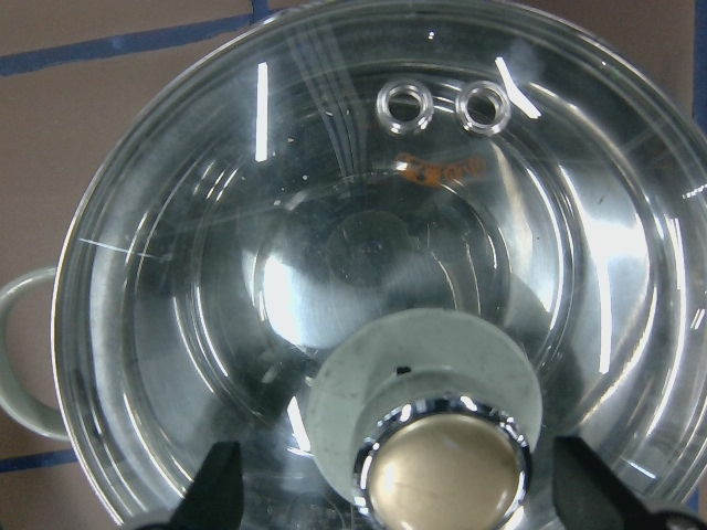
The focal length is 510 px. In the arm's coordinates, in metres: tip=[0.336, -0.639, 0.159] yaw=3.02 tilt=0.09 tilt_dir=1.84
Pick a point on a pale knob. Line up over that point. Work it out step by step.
Pale knob: pixel (442, 476)
Going straight down, the gripper lands at: (393, 449)
Error right in the image ~ 0.008 m
Error up in the image ~ 0.013 m (as if seen from straight overhead; perspective puts the point's pixel below the landing spot)
Image right, in the arm's axes = (cos(yaw), sin(yaw)) = (cos(3.02), sin(3.02)) = (-0.993, 0.121)
Image up, in the arm's axes = (-sin(yaw), cos(yaw)) = (-0.121, -0.993)
Move = error right * image right + error up * image up = 0.008 * (-0.993, 0.121) + 0.013 * (-0.121, -0.993) = (-0.010, -0.012) m
New position = tip + move = (0.336, -0.639) + (-0.010, -0.012) = (0.326, -0.651) m
Distance to move = sqrt((-0.010)**2 + (-0.012)**2) = 0.016 m
Lined up already (within 0.02 m)? 0.016 < 0.02, so yes
